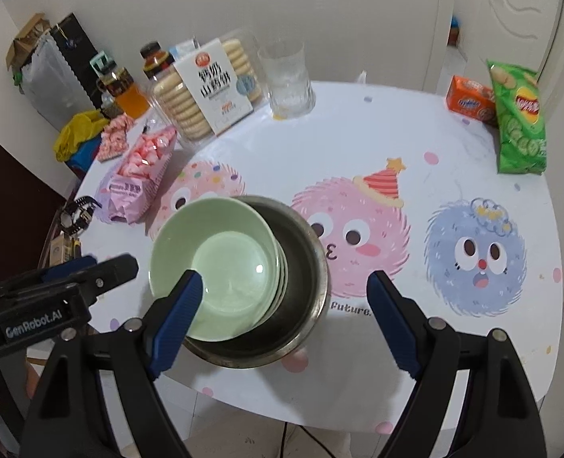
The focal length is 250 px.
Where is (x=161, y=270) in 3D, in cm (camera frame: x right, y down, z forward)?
(-10.7, 3.8, 20.1)

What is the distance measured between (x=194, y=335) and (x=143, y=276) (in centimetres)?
20.1

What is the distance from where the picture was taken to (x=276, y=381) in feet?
0.785

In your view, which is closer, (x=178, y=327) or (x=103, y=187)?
(x=178, y=327)

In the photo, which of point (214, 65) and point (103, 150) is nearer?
point (214, 65)

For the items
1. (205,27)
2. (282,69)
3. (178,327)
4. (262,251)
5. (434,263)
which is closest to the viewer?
(178,327)

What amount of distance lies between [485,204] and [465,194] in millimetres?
38

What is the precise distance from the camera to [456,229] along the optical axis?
0.261m

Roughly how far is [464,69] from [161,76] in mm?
2102

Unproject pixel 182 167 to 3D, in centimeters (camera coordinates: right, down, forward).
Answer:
(-16.9, -10.1, 38.3)

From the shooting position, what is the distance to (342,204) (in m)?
0.305

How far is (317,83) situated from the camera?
40.7cm

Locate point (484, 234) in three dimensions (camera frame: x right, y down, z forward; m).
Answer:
(0.270, 0.014, 0.248)

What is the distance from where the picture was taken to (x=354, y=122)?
35.4 centimetres

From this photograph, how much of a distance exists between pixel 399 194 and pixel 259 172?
0.198 meters

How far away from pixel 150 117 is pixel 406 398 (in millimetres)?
679

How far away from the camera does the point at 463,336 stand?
2.68 inches

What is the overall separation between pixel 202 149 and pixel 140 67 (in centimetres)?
117.5

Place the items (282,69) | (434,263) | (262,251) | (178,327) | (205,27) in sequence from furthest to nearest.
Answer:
(205,27)
(282,69)
(434,263)
(262,251)
(178,327)

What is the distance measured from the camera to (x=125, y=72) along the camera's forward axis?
0.386 metres

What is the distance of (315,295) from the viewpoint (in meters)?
0.222

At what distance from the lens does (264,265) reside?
228mm

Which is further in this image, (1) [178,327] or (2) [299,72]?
(2) [299,72]
